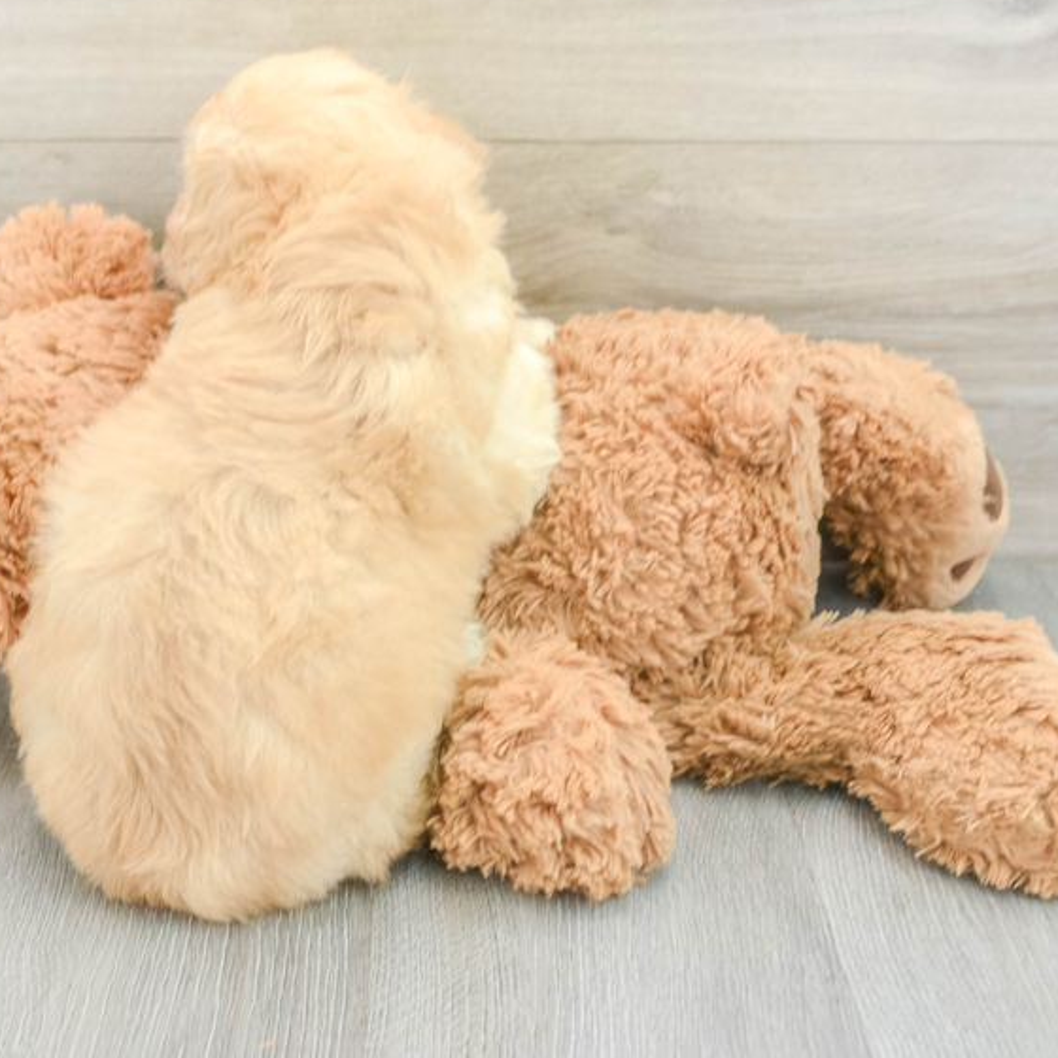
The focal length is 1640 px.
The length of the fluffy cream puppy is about 26.7cm.
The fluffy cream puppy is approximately 13.8cm in width.
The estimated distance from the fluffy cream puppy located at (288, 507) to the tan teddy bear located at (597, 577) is 13.2cm.
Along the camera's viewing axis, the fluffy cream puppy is 50.9cm out.
